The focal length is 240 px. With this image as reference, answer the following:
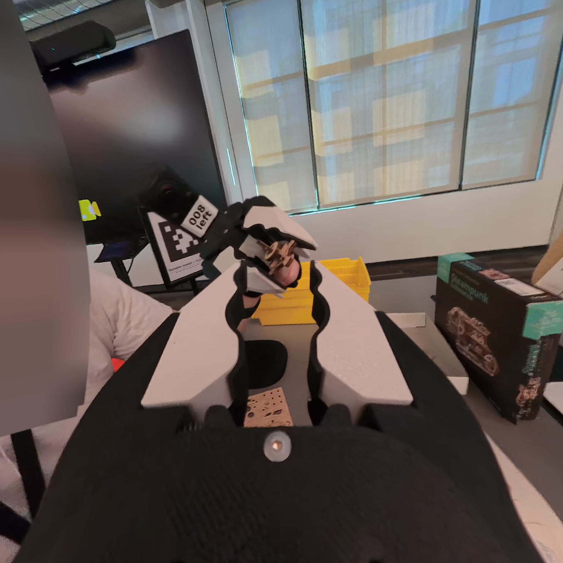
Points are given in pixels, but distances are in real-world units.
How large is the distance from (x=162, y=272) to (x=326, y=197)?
2390mm

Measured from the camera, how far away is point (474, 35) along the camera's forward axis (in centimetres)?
217.7

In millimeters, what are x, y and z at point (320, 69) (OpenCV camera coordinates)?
(400, -2169, 2411)

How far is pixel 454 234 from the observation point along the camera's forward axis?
2715mm

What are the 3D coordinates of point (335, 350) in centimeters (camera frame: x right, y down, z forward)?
(1.8, 2.2, 7.7)

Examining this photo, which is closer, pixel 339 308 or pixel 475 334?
pixel 339 308

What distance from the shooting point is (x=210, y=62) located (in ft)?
7.513

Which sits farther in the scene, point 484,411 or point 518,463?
point 484,411

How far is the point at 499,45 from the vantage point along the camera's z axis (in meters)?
2.175

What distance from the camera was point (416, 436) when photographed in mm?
55

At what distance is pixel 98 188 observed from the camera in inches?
60.03

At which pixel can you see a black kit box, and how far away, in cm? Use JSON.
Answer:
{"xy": [493, 329], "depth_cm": 30.3}

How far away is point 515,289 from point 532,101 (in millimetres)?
3426

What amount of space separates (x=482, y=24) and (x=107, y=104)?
10.538 ft

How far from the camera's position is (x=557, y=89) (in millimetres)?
2180

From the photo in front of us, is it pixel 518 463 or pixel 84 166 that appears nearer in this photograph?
pixel 518 463

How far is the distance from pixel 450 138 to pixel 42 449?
3.450 metres

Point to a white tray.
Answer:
[442,359]

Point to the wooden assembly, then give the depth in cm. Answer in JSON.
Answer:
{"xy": [279, 254], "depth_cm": 16.1}

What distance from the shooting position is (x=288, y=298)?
1.860 feet
